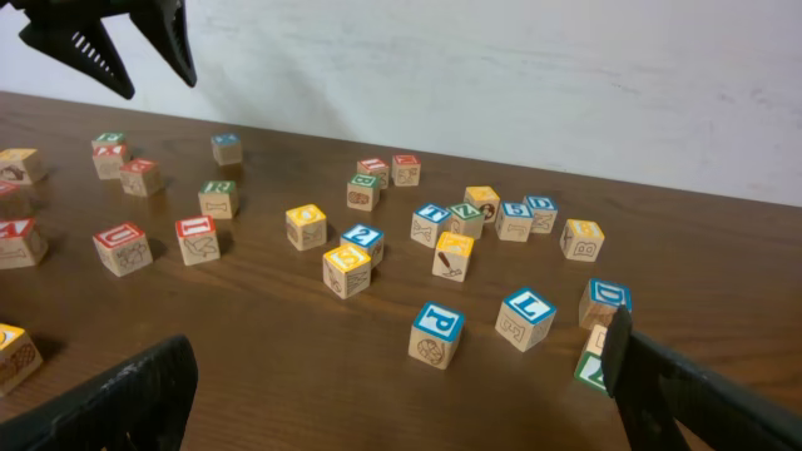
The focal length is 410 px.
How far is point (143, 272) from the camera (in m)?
0.349
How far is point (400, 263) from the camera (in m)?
0.389
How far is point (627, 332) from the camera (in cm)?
9.1
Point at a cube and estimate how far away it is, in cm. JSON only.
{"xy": [435, 336], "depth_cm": 27.8}
